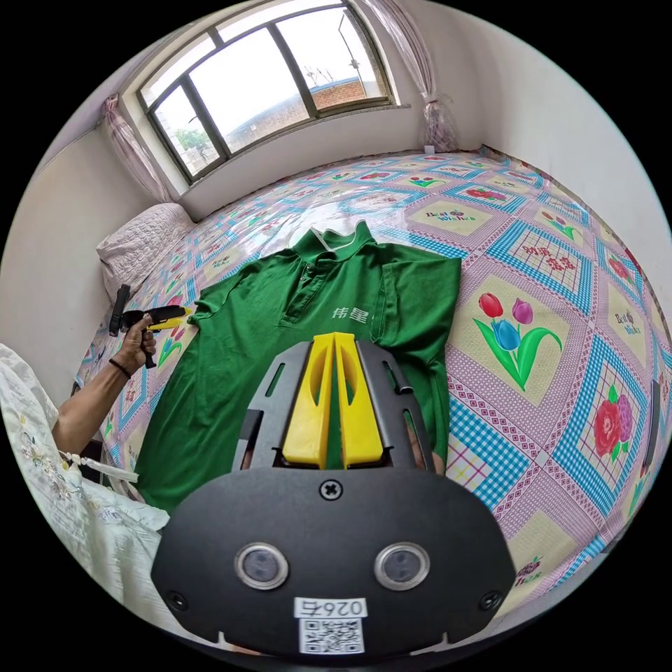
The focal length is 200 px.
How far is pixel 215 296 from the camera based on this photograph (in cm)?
52.8

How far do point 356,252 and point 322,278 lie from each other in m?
0.10

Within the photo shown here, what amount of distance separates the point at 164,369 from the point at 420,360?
636 mm

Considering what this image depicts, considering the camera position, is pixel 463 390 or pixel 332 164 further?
pixel 332 164

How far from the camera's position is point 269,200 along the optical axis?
101.6cm

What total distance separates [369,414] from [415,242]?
17.23 inches

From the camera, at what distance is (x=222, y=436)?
282mm

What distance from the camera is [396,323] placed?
299 millimetres

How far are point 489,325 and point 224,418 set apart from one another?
0.46 meters

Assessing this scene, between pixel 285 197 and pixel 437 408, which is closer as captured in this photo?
pixel 437 408

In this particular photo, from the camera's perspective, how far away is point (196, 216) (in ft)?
5.17

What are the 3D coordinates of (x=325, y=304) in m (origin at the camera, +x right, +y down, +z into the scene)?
(-0.025, -0.065, 0.363)

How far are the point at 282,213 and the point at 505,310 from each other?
90.2 centimetres

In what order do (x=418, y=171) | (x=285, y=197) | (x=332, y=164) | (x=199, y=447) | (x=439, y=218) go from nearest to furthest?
(x=199, y=447) → (x=439, y=218) → (x=418, y=171) → (x=285, y=197) → (x=332, y=164)

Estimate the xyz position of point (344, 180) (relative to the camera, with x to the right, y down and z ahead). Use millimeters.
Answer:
(31, -837, 843)

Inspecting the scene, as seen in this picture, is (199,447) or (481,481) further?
(199,447)

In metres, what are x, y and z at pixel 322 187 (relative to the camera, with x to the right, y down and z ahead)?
(-0.082, -0.779, 0.842)

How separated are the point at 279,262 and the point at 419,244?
36.1cm

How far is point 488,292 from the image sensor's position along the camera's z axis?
276mm

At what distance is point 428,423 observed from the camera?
0.21m

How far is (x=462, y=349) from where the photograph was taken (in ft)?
0.81

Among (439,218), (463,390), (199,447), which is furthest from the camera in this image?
(439,218)

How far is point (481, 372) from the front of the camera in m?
0.22
